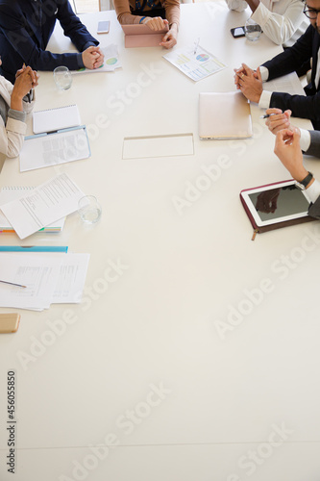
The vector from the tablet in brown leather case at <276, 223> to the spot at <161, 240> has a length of 0.42 m.
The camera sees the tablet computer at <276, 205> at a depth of 1.96 m.
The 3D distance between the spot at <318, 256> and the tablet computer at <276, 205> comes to 0.25 m.
